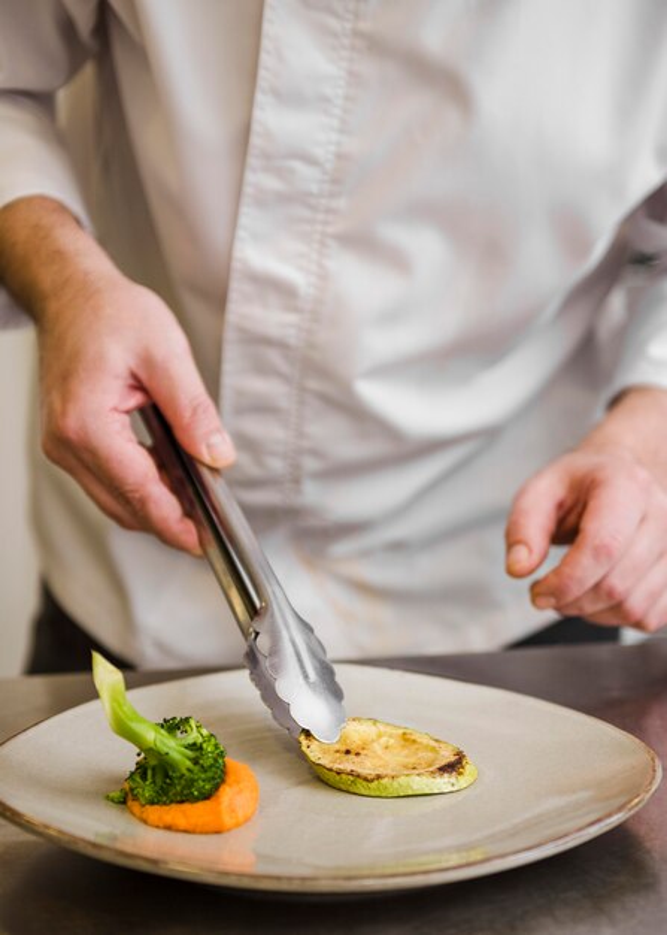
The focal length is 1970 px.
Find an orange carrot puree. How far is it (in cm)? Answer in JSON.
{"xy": [208, 810], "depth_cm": 79.1}
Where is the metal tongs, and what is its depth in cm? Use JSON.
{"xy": [254, 596], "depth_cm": 89.7}
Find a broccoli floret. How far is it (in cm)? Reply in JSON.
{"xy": [160, 747], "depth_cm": 80.5}
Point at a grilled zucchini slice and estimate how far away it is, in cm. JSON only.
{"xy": [387, 760], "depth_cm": 85.5}
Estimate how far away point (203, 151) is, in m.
1.15
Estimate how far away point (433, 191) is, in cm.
113.8
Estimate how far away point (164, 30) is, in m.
1.12
